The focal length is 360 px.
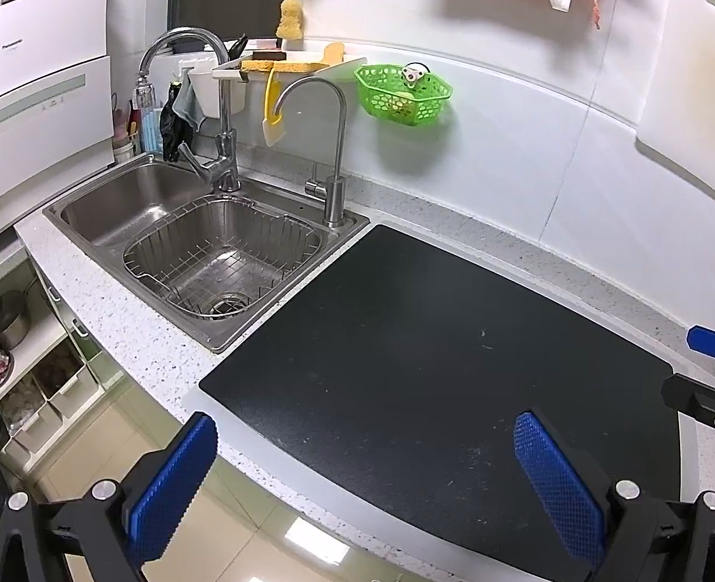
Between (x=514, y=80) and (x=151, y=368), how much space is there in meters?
0.666

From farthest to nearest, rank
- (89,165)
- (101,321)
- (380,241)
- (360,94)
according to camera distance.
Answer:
(89,165) → (380,241) → (360,94) → (101,321)

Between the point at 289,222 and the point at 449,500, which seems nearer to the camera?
the point at 449,500

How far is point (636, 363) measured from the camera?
471mm

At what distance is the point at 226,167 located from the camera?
0.699 metres

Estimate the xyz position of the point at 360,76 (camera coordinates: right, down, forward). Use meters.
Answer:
(0.004, -0.357, 0.519)

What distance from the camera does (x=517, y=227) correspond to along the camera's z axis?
0.600 m

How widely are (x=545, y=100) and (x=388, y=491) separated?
1.915 feet

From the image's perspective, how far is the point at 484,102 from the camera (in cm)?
50.8

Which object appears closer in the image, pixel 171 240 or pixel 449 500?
pixel 449 500

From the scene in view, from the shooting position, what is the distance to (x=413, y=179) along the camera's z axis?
2.165 feet

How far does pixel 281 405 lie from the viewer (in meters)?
0.370

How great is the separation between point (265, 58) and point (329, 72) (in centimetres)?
21.5

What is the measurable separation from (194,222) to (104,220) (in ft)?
1.240

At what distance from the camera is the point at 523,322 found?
20.40 inches

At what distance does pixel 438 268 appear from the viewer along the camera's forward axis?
1.949ft

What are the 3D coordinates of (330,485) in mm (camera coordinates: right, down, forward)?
(-26, 187, 309)

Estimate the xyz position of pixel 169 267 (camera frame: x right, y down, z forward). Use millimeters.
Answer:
(-393, -55, 675)

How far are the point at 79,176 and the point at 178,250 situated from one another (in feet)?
1.544

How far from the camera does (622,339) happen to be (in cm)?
51.3

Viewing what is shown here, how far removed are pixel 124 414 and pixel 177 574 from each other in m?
0.651

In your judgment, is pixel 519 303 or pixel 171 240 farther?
pixel 171 240

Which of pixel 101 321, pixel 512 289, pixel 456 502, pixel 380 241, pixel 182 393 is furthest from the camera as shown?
pixel 380 241
